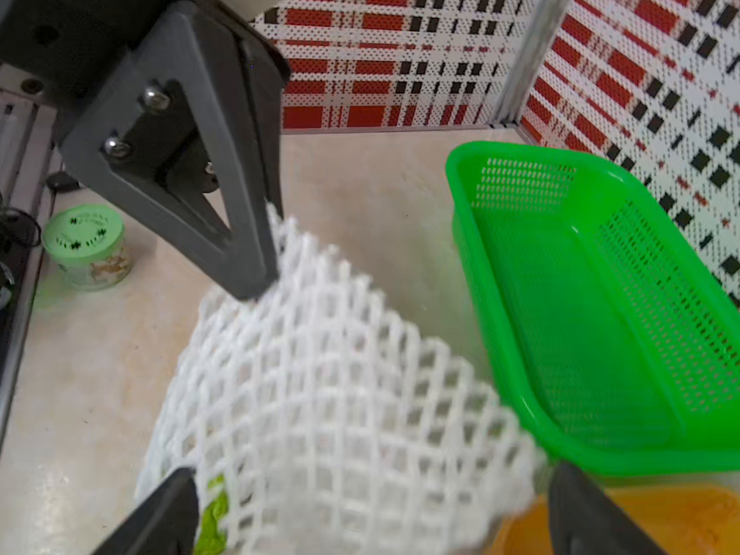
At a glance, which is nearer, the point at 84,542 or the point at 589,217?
the point at 84,542

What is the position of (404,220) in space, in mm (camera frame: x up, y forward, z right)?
(73, 576, 48)

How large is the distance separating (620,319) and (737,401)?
13.8cm

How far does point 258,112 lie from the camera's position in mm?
137

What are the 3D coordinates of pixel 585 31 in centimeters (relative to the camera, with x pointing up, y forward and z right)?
(36.6, 66.3, 34.2)

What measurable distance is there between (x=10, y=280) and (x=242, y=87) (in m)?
0.41

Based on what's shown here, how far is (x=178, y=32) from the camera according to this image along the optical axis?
0.12 meters

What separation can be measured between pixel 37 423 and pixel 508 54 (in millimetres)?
819

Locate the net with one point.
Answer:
(330, 406)

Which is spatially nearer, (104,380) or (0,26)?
(0,26)

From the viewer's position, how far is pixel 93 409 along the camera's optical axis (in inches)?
14.37

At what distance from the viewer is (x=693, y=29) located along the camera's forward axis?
52.3 centimetres

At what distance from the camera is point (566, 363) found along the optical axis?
0.48 m

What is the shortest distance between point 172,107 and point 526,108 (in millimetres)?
809

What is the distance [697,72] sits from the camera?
52.9 centimetres

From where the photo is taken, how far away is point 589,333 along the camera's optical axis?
0.51m

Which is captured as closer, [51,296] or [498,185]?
[51,296]

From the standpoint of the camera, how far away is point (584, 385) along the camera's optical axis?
465mm
